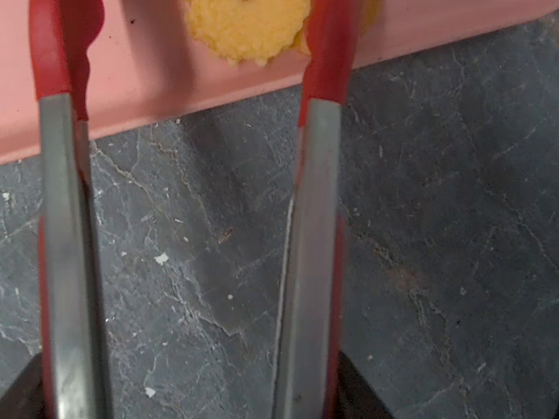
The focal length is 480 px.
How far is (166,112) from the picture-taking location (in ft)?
0.47

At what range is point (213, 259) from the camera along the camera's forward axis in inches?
7.30

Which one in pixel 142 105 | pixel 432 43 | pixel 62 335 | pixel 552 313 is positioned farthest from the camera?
pixel 552 313

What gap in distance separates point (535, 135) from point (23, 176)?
20.4 cm

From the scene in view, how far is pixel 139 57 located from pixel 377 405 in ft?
0.36

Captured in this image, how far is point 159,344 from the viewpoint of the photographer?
19.0 cm

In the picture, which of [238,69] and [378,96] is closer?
[238,69]

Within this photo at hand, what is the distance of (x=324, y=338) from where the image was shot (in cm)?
8.6

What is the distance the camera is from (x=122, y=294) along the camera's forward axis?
6.94 inches

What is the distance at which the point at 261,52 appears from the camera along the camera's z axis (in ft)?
0.48

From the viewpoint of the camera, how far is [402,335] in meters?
0.23

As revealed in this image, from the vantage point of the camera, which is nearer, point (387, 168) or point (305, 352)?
point (305, 352)

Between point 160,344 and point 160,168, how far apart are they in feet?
0.22

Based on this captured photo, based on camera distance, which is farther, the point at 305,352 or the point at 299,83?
the point at 299,83

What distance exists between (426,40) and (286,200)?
0.07 m

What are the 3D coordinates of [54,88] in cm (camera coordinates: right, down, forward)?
(-4.1, -2.1, 8.0)

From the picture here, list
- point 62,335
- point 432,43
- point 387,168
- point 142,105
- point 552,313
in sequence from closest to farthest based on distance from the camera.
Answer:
point 62,335, point 142,105, point 432,43, point 387,168, point 552,313

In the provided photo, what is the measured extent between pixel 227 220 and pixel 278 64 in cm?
5.7

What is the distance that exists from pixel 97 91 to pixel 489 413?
0.23m

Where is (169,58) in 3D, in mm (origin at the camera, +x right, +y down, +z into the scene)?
(-36, -46, 149)

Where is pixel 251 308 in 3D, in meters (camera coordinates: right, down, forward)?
(-0.013, 0.035, 0.199)

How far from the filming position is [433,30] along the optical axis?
176mm

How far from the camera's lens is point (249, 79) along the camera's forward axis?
0.16 m
